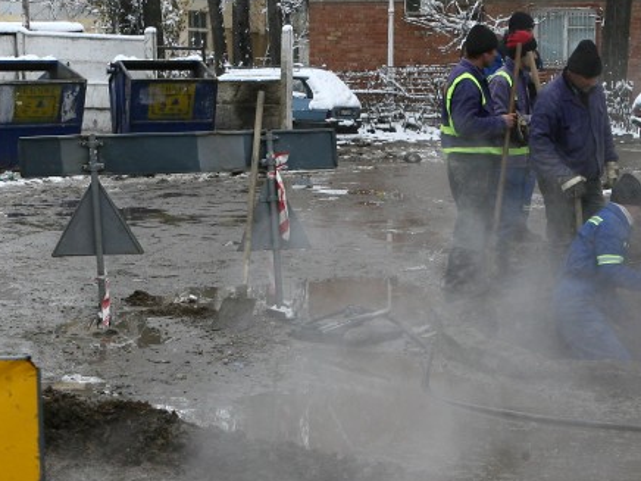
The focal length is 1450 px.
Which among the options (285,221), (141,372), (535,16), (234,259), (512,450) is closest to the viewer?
(512,450)

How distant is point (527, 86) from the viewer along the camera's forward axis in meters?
11.3

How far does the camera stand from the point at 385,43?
41.6 metres

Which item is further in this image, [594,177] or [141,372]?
[594,177]

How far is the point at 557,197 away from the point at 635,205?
159 centimetres

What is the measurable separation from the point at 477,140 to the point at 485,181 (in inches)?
13.1

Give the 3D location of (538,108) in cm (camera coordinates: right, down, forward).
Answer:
(154, -94, 1021)

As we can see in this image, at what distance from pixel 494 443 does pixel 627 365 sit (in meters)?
1.48

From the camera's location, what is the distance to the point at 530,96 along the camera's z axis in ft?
37.3

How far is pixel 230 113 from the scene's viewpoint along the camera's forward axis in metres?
24.8

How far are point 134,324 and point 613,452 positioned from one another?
4083 mm

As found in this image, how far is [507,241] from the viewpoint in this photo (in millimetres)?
10558

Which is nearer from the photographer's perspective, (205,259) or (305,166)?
(305,166)

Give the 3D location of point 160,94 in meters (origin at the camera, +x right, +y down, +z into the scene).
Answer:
(-2.36, -2.16, 22.08)

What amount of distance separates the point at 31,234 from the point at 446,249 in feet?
14.2

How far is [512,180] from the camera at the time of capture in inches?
423

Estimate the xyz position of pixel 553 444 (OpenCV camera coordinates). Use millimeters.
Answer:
(1164, 1022, 7167)

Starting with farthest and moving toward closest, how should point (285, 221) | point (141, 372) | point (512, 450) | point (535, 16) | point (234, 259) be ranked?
point (535, 16) → point (234, 259) → point (285, 221) → point (141, 372) → point (512, 450)

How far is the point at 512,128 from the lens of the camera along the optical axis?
10.5 m

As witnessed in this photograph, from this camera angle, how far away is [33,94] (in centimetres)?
2065

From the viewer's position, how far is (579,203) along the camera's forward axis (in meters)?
10.2

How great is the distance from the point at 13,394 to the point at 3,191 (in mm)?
16267

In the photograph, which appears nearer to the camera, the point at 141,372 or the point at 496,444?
the point at 496,444
